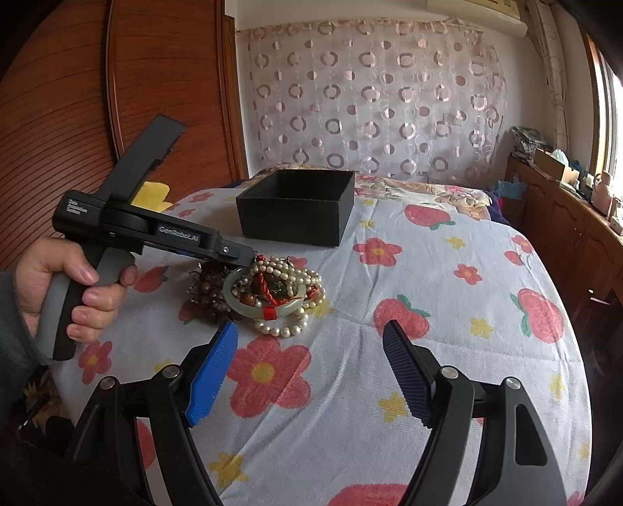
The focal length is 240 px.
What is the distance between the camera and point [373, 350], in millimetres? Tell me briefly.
The z-distance from the camera to point [373, 350] is 165 mm.
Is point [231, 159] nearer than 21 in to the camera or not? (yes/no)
no
